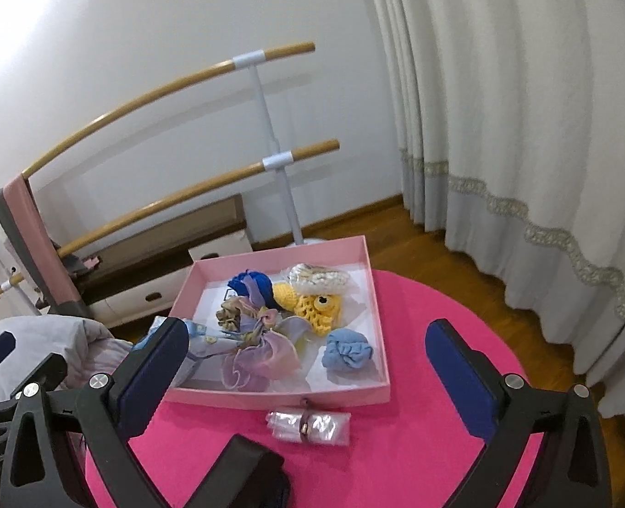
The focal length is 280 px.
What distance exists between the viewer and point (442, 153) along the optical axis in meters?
1.252

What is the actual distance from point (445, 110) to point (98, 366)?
1663 millimetres

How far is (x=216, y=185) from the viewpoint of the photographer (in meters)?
1.170

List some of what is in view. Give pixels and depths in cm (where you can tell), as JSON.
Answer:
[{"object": "clear packet", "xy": [309, 423]}, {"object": "pink table", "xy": [400, 472], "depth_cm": 20.0}, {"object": "pink box", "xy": [283, 399], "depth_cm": 25.7}]

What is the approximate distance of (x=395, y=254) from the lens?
1.556 m

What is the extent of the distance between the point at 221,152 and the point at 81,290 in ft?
3.715

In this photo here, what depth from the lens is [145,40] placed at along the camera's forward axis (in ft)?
2.972

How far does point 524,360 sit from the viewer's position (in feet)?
2.813

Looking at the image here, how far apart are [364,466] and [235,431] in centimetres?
14.6

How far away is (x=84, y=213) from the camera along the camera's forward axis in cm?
128.9

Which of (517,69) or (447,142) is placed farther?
(447,142)

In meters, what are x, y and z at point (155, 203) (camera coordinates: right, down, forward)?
(-0.711, -0.226, 1.133)

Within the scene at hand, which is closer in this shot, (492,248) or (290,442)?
(290,442)

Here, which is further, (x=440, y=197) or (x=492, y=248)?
(x=440, y=197)

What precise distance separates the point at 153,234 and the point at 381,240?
4.382 ft

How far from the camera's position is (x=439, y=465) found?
0.194 meters

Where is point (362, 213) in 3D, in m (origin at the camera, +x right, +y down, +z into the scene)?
(0.350, -0.278, 1.933)

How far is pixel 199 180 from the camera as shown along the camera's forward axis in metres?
1.453
